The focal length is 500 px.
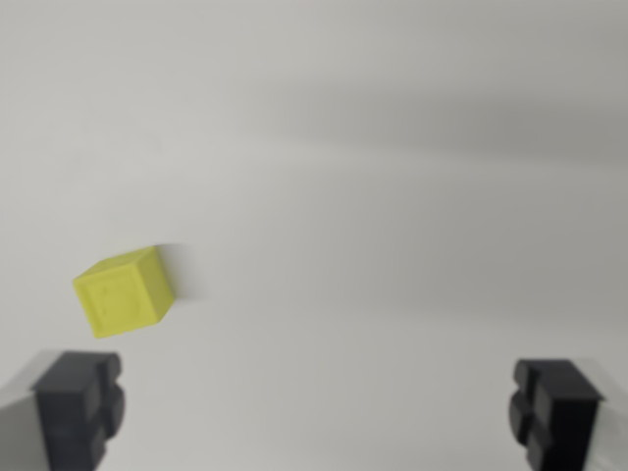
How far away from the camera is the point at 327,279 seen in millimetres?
459

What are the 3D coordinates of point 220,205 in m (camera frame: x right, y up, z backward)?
(-0.090, 0.028, -0.440)

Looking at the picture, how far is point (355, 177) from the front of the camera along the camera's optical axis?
43.7 centimetres

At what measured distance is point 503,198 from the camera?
1.461 ft

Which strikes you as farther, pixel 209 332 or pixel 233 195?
pixel 209 332

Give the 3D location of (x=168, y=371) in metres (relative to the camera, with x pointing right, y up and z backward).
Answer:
(-0.146, -0.128, -0.476)

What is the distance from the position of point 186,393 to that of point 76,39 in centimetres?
32.8

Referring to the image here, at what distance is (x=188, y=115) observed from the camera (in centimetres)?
42.1

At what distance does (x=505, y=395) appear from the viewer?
1.611 ft

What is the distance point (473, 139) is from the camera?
0.432 metres

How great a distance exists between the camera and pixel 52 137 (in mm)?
423

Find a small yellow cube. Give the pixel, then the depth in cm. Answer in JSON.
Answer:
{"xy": [125, 291], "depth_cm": 40.5}

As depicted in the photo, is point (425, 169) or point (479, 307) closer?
point (425, 169)

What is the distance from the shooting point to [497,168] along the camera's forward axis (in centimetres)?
43.9

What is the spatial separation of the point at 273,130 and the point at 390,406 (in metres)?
0.288

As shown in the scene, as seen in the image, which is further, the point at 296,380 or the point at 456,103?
the point at 296,380

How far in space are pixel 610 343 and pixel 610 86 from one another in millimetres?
239

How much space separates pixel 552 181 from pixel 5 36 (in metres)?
0.476
